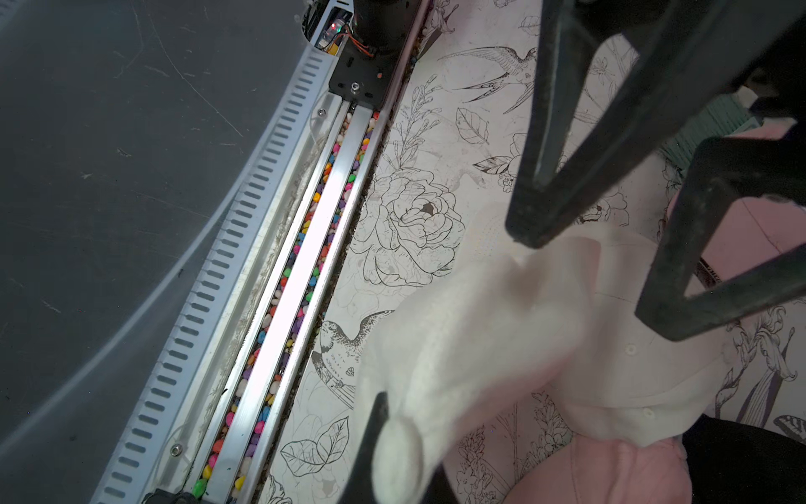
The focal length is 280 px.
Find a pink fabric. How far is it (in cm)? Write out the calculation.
Pixel: (594, 471)
Opposite edges: (533, 469), (686, 469)
Apparent span = 686 - 533 = 153 px
Real span: about 14.1 cm
Distance from the camera = focal length * real span / apparent span = 280 * 14.1 / 153 = 25.8 cm
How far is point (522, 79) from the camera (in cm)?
39.0
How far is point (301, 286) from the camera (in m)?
0.303
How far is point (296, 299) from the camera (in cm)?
30.0
